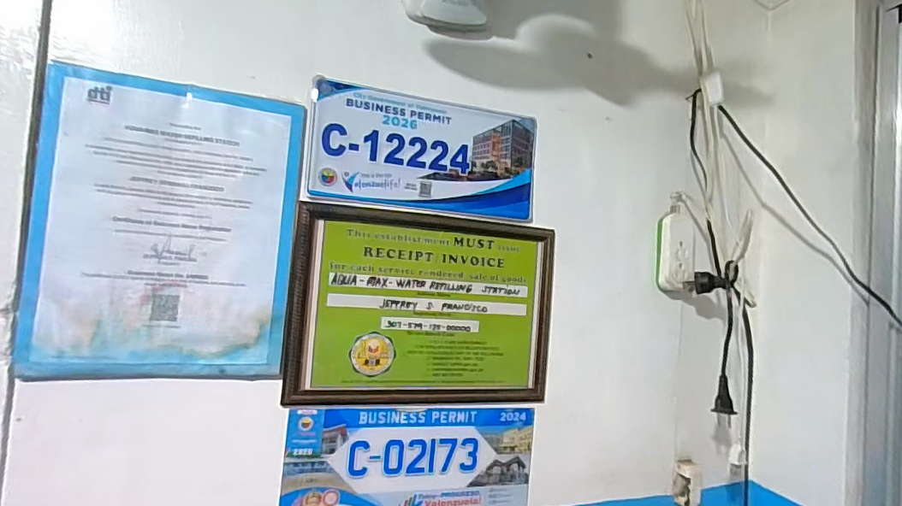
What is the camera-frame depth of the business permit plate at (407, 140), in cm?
59.2
